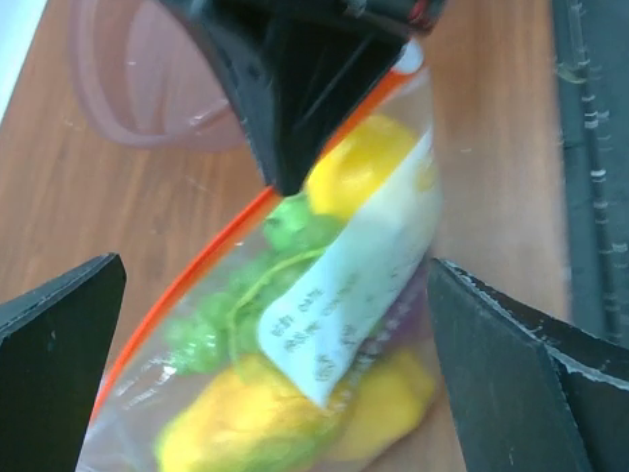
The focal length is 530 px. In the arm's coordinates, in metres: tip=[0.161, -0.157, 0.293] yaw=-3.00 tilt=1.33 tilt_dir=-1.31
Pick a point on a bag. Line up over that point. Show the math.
Bag: pixel (280, 366)
Spot straight below the gripper: (452, 375)
Gap right in the picture ≈ -0.043 m
Gap up in the picture ≈ -0.012 m
Picture right, in the arm's axes = (cos(yaw), sin(yaw)) = (cos(-3.00), sin(-3.00)) = (-0.990, -0.141)
Picture up, in the arm's axes = (-sin(yaw), cos(yaw)) = (0.141, -0.990)
Move = gap right × picture right + gap up × picture up = -0.043 × (-0.990, -0.141) + (-0.012) × (0.141, -0.990) = (0.041, 0.018) m
Goal = tip + move = (0.161, -0.157) + (0.041, 0.018) = (0.202, -0.139) m
Length of the move = √(0.041² + 0.018²) = 0.045 m
Lined up before the move (within 0.02 m)? 0.045 ≥ 0.02, so no
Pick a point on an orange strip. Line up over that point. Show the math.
Orange strip: pixel (268, 200)
Spot straight below the gripper: (452, 375)
Gap right in the picture ≈ -0.029 m
Gap up in the picture ≈ 0.049 m
Picture right, in the arm's axes = (cos(yaw), sin(yaw)) = (cos(-3.00), sin(-3.00)) = (-0.990, -0.141)
Picture up, in the arm's axes = (-sin(yaw), cos(yaw)) = (0.141, -0.990)
Move = gap right × picture right + gap up × picture up = -0.029 × (-0.990, -0.141) + 0.049 × (0.141, -0.990) = (0.036, -0.044) m
Goal = tip + move = (0.161, -0.157) + (0.036, -0.044) = (0.197, -0.201) m
Length of the move = √(0.036² + (-0.044)²) = 0.057 m
Lined up before the move (within 0.02 m)? 0.057 ≥ 0.02, so no
